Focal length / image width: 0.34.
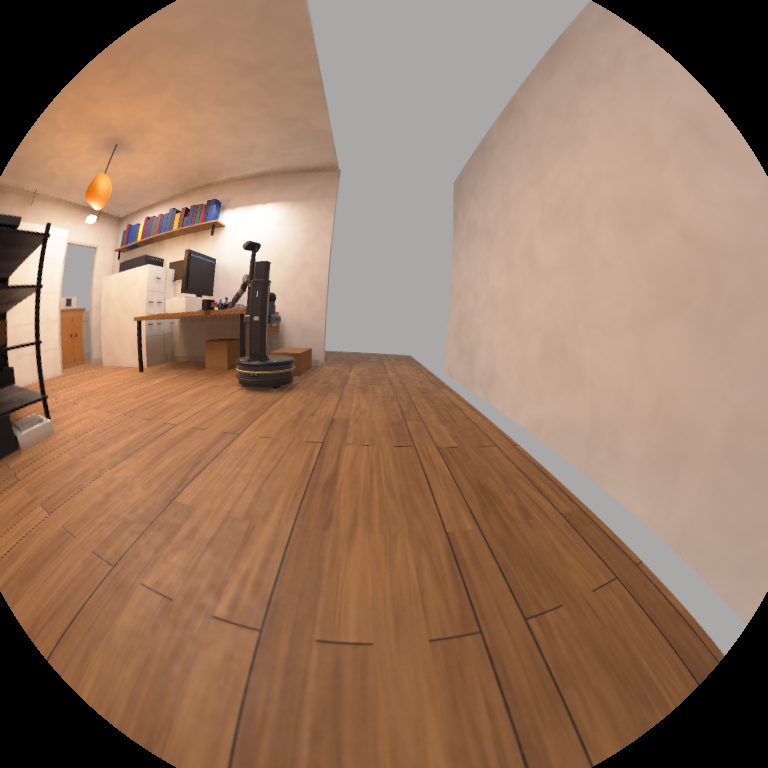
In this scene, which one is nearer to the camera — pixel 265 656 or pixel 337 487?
pixel 265 656

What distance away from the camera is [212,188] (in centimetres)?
280.3

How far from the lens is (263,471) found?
3.210 ft

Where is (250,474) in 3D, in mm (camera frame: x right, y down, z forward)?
(-547, 371, 940)

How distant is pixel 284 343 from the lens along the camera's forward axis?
348.6 cm

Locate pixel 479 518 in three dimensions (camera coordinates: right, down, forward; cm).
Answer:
(33.1, 46.6, 78.8)

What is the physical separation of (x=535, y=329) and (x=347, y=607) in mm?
1803

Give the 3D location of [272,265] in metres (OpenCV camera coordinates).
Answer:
(-1.572, -1.671, 3.223)

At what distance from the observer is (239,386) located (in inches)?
87.74

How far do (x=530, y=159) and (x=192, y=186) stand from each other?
4776 millimetres

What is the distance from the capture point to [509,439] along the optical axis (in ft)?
4.823

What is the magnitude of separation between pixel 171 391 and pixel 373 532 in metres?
2.255

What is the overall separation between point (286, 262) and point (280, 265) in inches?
3.78

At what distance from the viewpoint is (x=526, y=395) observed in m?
1.657

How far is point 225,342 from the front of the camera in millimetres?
2811

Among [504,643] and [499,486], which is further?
[499,486]

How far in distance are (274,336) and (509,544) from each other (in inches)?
141.92

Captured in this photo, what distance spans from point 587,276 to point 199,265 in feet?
13.299

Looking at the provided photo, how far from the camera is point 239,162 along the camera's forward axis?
237.8cm

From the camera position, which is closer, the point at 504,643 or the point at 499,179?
the point at 504,643

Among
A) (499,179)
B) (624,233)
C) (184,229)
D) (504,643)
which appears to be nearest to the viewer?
(504,643)

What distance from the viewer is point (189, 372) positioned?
2.646 metres

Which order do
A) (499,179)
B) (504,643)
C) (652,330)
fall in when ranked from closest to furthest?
(504,643) < (652,330) < (499,179)
